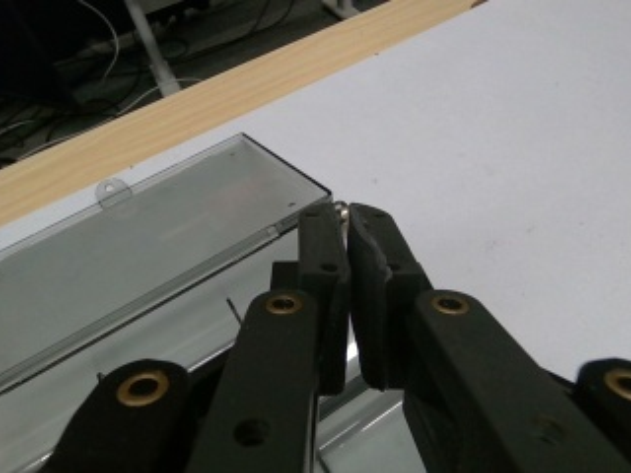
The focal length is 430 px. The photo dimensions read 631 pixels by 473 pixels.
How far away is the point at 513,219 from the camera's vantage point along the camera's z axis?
0.715 ft

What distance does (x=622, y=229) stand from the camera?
20.6cm

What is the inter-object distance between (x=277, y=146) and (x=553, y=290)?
17.6cm

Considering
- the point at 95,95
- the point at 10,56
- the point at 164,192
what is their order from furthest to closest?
the point at 95,95
the point at 10,56
the point at 164,192

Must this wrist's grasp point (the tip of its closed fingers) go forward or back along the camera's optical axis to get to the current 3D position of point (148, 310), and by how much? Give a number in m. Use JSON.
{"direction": "forward", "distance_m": 0.054}

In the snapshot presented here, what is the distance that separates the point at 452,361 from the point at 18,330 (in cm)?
21.9

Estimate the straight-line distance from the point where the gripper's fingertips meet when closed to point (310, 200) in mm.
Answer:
88

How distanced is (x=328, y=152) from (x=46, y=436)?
0.663 ft

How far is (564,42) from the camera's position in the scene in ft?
1.002

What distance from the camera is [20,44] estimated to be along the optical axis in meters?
1.107

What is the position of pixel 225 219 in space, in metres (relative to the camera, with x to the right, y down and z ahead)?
(-0.049, -0.009, 0.232)

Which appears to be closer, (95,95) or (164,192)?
(164,192)

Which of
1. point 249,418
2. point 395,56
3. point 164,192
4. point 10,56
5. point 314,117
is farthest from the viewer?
point 10,56

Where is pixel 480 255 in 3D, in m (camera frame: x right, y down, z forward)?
(0.080, 0.009, 0.207)

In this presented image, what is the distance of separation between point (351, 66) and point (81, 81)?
1620 millimetres

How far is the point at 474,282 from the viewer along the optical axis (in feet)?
0.653

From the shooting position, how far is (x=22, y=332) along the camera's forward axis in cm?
20.3

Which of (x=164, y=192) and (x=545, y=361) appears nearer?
(x=545, y=361)

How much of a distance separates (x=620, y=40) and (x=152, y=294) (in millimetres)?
346

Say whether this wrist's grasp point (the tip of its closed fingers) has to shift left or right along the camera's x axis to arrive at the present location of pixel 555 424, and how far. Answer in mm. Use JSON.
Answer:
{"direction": "right", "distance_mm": 20}

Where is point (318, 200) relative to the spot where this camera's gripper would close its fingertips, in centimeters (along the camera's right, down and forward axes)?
(-0.8, -1.8, 7.8)

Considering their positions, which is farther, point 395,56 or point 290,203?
point 395,56

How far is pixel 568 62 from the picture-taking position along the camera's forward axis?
11.47 inches

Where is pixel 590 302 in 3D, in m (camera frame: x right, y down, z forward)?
(0.120, 0.029, 0.186)

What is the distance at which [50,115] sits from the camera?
147.5 centimetres

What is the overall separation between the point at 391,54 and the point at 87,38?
64.51 inches

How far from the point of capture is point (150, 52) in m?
1.330
